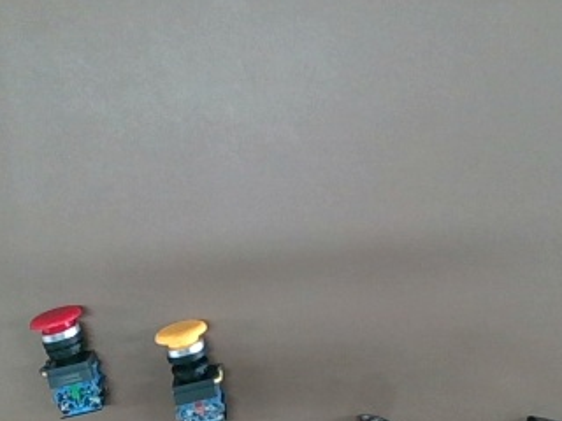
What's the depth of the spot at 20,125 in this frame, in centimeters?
49.0 cm
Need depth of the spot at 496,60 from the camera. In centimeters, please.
50.7 cm
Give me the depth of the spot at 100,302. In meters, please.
0.503 m
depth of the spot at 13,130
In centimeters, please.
49.0 cm
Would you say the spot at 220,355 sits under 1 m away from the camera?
yes
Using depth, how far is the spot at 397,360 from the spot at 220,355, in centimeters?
13.7 cm
